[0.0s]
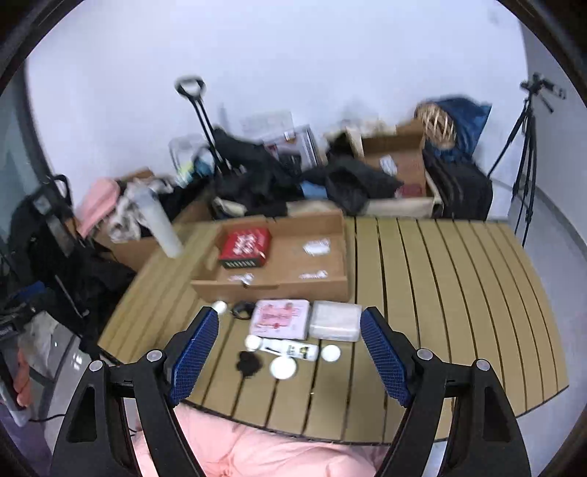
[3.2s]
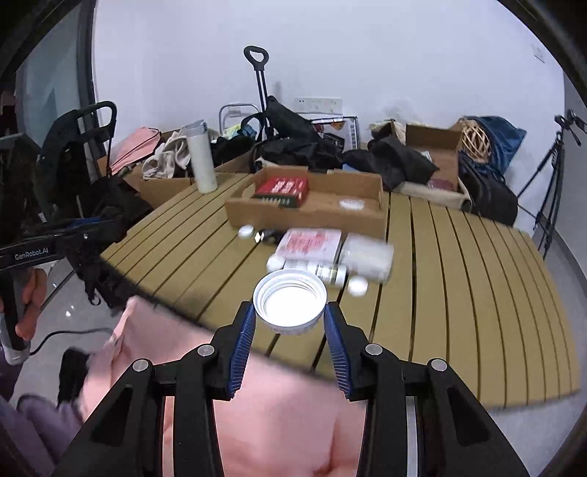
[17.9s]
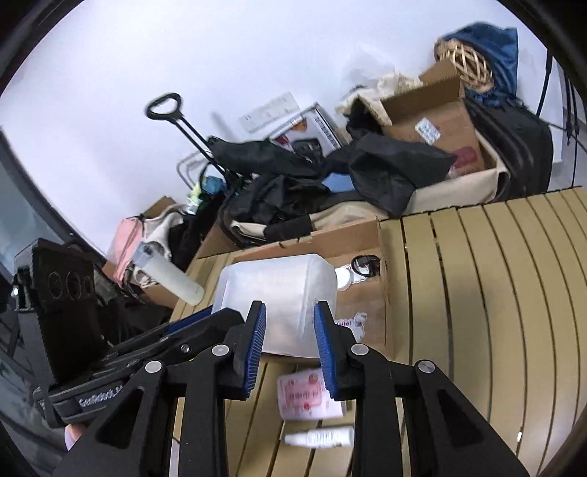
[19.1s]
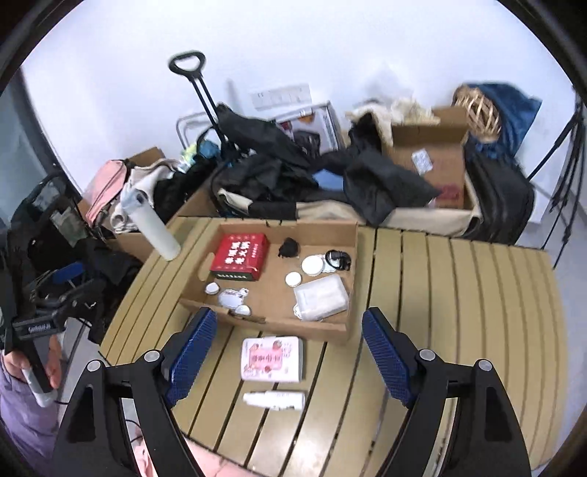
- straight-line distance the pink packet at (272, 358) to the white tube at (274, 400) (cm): 6.8
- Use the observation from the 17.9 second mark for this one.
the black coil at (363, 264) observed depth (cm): 35.5
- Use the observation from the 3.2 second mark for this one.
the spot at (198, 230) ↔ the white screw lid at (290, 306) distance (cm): 42.6
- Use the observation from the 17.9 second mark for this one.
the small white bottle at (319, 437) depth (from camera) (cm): 20.7
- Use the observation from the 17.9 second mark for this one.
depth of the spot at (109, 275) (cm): 119.1
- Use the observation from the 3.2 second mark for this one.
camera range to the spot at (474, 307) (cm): 26.8
